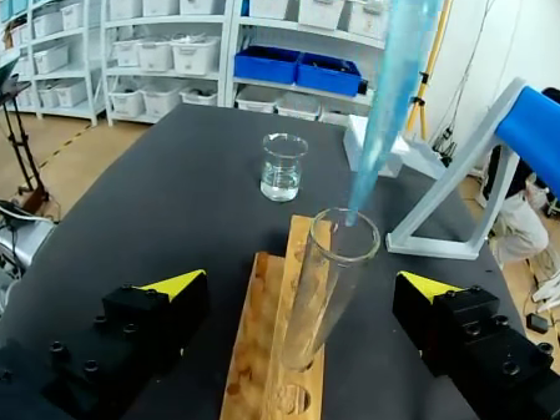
[request] Depth to point column 149, row 110, please. (Unit: cm) Leave out the unit.
[reply] 190.9
[request] Along the viewing direction, how far away is point column 195, row 227 (cm)? Leave out the unit.
[reply] 33.7
[request] How far from point column 258, row 8 is point column 149, row 110 (cm)? Leave out the unit.
[reply] 121.8
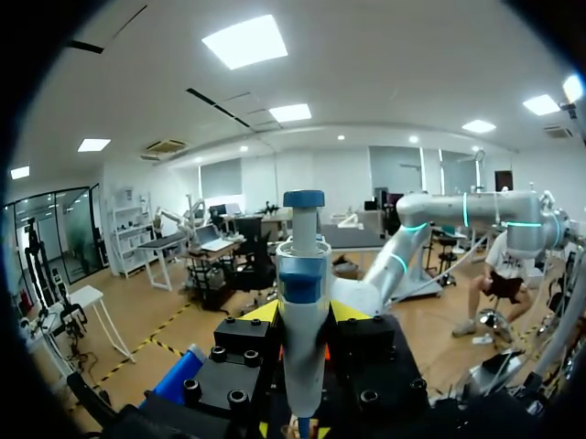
[request] Depth to point column 216, row 86, please. (Unit: cm) Leave out the unit.
[reply] 159.7
[request] Along the viewing direction, how far away is point column 165, row 262 (cm)? Leave out the unit.
[reply] 375.3
[request] How far from point column 136, row 266 is point column 360, row 169 (cm)? Leave out the unit.
[reply] 613.9
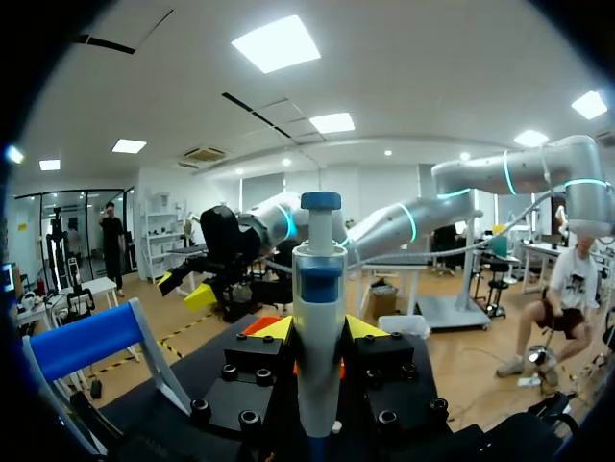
[request] Depth to point column 332, row 74, please. (Unit: cm) Leave out the unit.
[reply] 156.6
[request] Along the viewing direction, how far away is point column 236, row 186 (cm)? Leave out the unit.
[reply] 632.6
[request] How far from point column 266, row 238 is point column 317, row 181 (cm)? Leave out the unit.
[reply] 526.1
